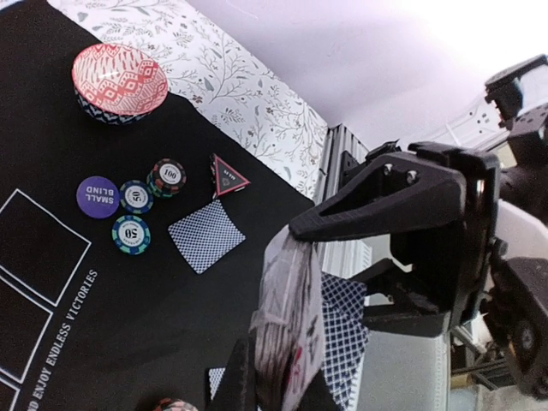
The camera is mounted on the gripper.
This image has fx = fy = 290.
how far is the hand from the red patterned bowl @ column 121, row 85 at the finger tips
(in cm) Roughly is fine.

36 cm.

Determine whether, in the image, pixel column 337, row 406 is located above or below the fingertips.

Below.

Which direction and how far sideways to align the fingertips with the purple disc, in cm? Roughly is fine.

18 cm to the left.

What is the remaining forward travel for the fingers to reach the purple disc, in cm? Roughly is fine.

17 cm.

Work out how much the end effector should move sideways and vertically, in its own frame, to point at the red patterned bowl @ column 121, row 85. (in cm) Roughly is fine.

19 cm to the left, 8 cm up.

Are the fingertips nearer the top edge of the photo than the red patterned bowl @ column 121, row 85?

No.

